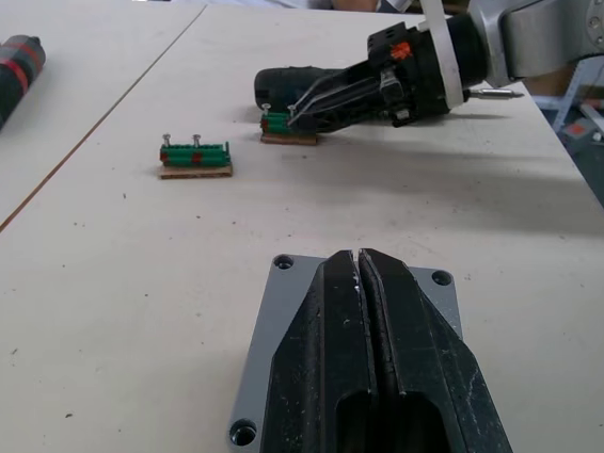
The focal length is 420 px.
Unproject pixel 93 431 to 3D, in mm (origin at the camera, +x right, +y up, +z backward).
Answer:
(-82, -80, -165)

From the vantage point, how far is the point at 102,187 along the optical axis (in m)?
0.284

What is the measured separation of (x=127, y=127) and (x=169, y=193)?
0.335 feet

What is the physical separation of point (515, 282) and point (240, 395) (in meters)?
0.170

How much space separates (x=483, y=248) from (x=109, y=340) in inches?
8.09

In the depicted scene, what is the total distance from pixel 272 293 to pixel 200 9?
581 millimetres

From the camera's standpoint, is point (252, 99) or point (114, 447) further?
point (252, 99)

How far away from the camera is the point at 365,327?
0.222 feet

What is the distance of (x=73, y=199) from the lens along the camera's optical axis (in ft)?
0.898

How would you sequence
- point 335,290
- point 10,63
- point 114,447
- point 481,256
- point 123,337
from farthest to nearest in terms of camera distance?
point 10,63, point 481,256, point 123,337, point 114,447, point 335,290

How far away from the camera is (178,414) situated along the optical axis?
170 mm

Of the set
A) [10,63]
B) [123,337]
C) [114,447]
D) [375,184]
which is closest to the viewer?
[114,447]

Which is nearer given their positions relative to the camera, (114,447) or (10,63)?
(114,447)

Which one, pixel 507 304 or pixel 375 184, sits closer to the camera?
pixel 507 304

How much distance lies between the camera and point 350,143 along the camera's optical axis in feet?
1.067

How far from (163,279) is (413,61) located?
21.4 cm

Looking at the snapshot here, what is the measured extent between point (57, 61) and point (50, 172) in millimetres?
219

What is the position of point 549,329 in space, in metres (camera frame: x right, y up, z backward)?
(0.122, -0.051, -0.200)

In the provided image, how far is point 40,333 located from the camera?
19.9 centimetres

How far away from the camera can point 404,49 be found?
0.283 meters

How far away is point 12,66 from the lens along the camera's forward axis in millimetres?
360

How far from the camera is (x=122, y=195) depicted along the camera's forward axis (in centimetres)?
27.8

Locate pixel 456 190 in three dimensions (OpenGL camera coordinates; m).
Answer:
(0.106, 0.025, -0.284)
